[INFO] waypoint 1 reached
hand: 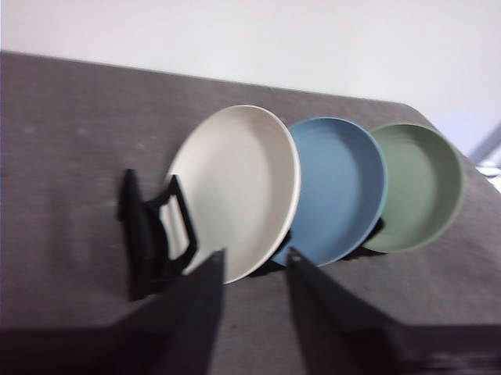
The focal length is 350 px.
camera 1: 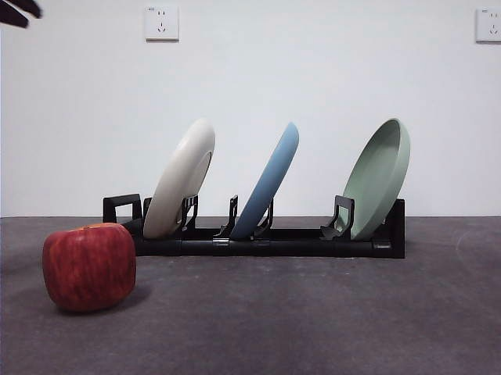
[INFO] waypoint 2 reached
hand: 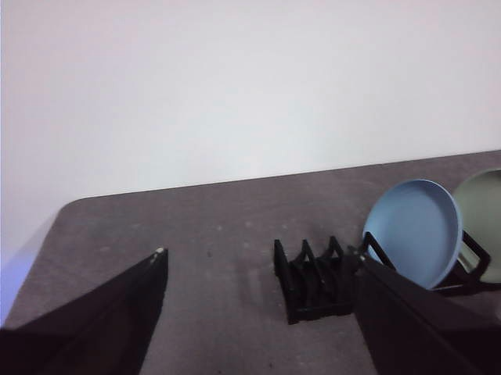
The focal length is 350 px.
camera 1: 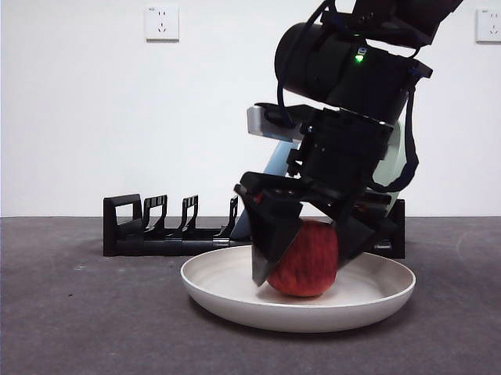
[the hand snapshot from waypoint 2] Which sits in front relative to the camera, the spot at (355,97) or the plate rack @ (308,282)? plate rack @ (308,282)
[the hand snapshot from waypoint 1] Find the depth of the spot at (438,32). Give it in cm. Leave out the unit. 89.7
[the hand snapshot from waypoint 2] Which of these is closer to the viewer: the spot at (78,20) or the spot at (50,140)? spot at (78,20)
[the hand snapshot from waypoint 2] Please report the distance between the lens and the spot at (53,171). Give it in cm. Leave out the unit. 84.8
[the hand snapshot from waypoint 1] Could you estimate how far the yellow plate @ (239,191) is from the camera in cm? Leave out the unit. 41.1
